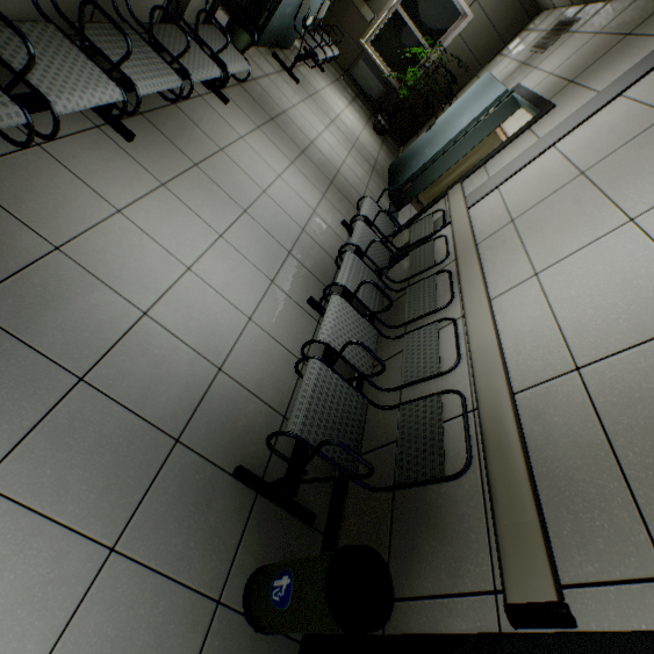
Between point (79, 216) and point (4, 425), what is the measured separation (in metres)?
1.18

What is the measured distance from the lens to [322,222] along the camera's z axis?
4.07 metres

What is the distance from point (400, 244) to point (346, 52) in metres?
6.11

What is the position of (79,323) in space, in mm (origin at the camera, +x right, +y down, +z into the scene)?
(-1154, -14, 1704)

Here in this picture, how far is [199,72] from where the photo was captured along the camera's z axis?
9.18ft

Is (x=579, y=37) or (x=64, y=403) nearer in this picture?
(x=64, y=403)

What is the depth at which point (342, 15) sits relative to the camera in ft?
25.7

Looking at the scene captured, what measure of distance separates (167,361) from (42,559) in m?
0.95

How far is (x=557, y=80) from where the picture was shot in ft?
13.7

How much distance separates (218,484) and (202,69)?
294cm

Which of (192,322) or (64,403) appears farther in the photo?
(192,322)

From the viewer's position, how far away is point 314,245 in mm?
3680

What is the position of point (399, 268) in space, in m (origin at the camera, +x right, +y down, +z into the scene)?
(0.75, -0.60, 3.96)

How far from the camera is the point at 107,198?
7.21ft

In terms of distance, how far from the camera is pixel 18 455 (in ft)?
4.27

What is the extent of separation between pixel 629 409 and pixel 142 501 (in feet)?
6.27

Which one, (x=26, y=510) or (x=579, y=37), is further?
(x=579, y=37)

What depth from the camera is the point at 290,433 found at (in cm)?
164

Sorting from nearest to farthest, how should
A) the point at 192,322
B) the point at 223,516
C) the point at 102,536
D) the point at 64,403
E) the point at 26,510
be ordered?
the point at 26,510 → the point at 102,536 → the point at 64,403 → the point at 223,516 → the point at 192,322

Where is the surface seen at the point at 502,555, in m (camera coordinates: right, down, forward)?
(0.61, 0.79, 1.27)

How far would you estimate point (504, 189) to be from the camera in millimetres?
3335

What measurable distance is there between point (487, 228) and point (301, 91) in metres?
4.34

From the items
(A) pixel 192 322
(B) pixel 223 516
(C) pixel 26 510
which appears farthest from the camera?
(A) pixel 192 322
